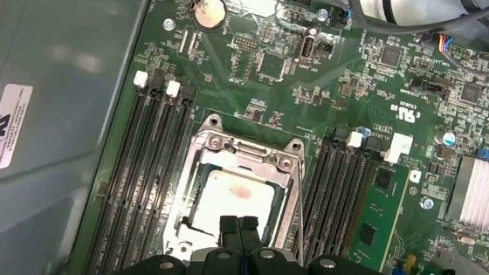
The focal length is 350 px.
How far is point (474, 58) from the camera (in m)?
0.228
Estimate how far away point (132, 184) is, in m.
0.220
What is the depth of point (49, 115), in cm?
14.3
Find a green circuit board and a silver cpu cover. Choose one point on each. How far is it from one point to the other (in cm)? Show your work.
Green circuit board: at (274, 96), depth ≈ 22.6 cm
Silver cpu cover: at (233, 176), depth ≈ 21.5 cm
Difference in the image plane ≈ 5.7 cm
Depth difference = 22.6 − 21.5 = 1.1 cm
Distance = √(difference in the image plane² + depth difference²) = √(5.7² + 1.1²) = 5.8 cm
